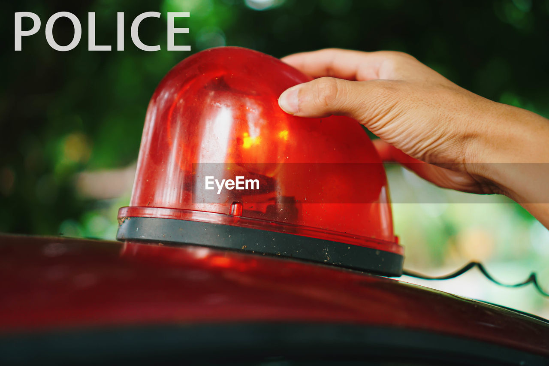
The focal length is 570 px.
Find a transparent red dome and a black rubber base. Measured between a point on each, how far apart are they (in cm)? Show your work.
Transparent red dome: pixel (254, 148), depth ≈ 29.1 cm
Black rubber base: pixel (261, 243), depth ≈ 28.6 cm
Gap in the image plane ≈ 4.8 cm
Depth gap = 29.1 - 28.6 = 0.5 cm
Total distance = √(gap in the image plane² + depth gap²) = √(4.8² + 0.5²) = 4.8 cm
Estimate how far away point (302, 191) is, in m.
0.296
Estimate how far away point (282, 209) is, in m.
0.292
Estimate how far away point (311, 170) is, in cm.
29.9
